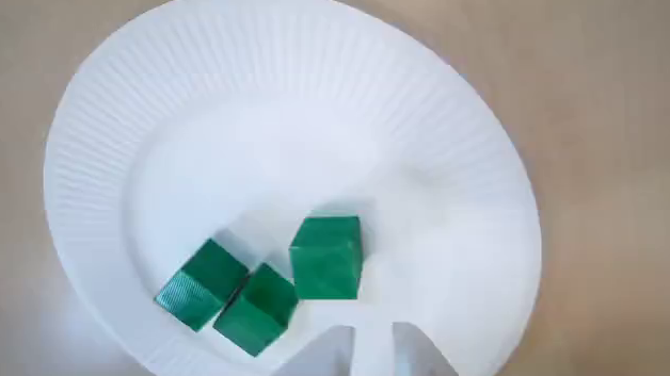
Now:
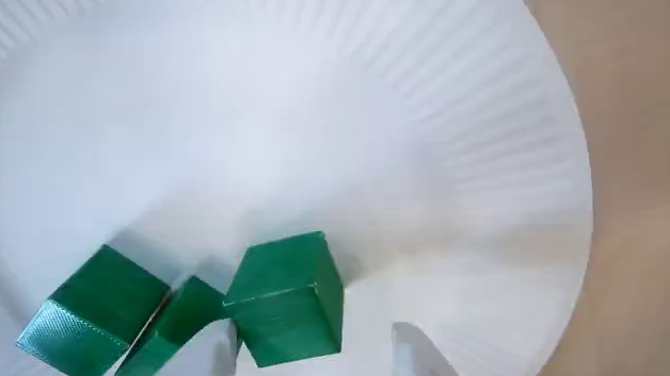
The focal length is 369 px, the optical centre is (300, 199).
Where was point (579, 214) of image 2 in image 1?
[520, 228]
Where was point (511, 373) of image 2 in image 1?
[481, 355]
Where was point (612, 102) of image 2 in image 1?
[540, 145]
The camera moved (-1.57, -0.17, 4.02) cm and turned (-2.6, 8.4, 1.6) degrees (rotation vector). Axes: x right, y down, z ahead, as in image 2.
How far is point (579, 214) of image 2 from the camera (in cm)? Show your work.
Match in image 1: (520, 228)
Lens distortion: small
Without the rotation = (520, 228) rotated by (2.6, -8.4, -1.6) degrees = (452, 205)
Shift in x = 452 − 579 = -127 px
Pixels from centre = 452 − 300 = 152 px
Depth = (focal length × move right − pixels from centre × move ahead) / shift = (369 × (-1.57) − 152 × 4.02) / (-127) = (-579.33 − 611.04) / (-127) = -1190.37 / (-127) = 9.4 cm
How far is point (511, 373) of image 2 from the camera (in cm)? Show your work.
Match in image 1: (481, 355)
Lens distortion: small
Without the rotation = (481, 355) rotated by (2.6, -8.4, -1.6) degrees = (419, 323)
Shift in x = 419 − 511 = -92 px
Pixels from centre = 419 − 300 = 119 px
Depth = (focal length × move right − pixels from centre × move ahead) / shift = (369 × (-1.57) − 119 × 4.02) / (-92) = (-579.33 − 478.38) / (-92) = -1057.71 / (-92) = 11.5 cm
